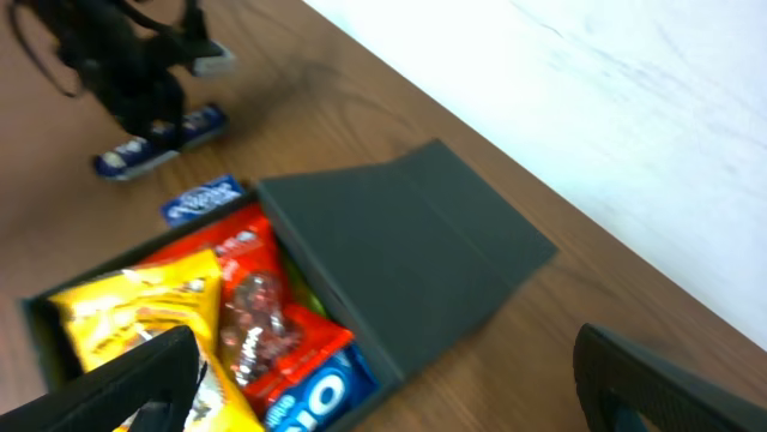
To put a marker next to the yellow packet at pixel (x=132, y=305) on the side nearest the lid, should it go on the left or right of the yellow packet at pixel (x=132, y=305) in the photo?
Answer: Right.
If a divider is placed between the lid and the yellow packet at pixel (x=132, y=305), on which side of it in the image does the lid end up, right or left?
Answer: Right.
